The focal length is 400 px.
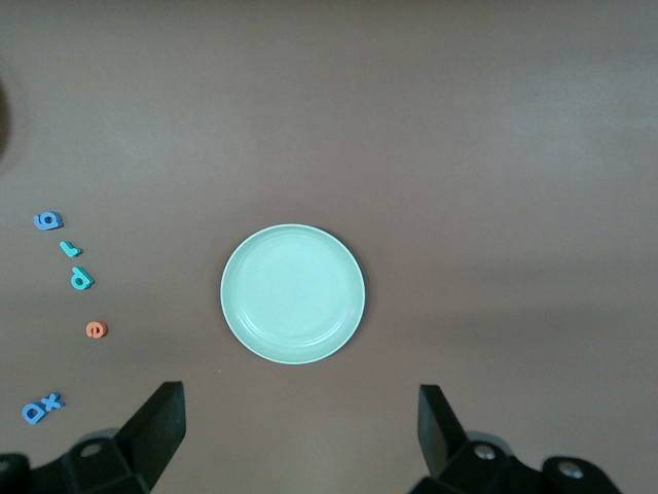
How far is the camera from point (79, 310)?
58.5 cm

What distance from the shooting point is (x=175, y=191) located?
1.816ft

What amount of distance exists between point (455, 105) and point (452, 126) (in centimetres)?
2.7

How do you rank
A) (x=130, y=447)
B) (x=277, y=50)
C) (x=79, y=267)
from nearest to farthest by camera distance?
(x=130, y=447)
(x=277, y=50)
(x=79, y=267)

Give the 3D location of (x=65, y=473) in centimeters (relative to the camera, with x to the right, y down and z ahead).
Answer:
(-6.6, 5.6, 9.8)

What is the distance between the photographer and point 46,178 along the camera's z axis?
1.822ft

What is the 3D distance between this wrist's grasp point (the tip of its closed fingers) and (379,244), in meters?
0.405

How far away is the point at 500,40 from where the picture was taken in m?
0.511

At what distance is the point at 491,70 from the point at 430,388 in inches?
19.78

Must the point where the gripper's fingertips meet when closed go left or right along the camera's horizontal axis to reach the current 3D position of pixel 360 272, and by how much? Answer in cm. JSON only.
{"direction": "right", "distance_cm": 5.0}

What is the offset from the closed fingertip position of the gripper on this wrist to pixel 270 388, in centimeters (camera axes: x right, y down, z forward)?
(-8.0, 14.9, 43.0)

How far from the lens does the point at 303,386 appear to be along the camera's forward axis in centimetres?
59.1

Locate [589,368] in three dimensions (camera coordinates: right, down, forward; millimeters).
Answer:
(374, 175, 572)

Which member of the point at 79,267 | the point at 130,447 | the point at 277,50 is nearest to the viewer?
the point at 130,447

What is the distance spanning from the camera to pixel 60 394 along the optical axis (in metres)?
0.606

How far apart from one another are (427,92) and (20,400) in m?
0.756

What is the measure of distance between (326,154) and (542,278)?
0.347 m

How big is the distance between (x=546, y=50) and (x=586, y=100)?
0.084m

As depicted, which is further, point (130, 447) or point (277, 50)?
point (277, 50)

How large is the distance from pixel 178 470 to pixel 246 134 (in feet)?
1.727

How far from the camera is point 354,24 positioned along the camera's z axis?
0.513 meters

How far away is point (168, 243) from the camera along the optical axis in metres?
0.565

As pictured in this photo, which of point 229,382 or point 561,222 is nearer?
point 561,222

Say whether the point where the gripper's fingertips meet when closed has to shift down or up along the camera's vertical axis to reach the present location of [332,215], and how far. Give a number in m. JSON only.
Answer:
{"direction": "up", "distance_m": 0.105}

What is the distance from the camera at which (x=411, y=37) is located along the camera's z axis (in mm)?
514

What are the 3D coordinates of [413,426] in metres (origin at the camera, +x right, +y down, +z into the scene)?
(0.123, 0.267, 0.595)

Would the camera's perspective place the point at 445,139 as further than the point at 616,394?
No
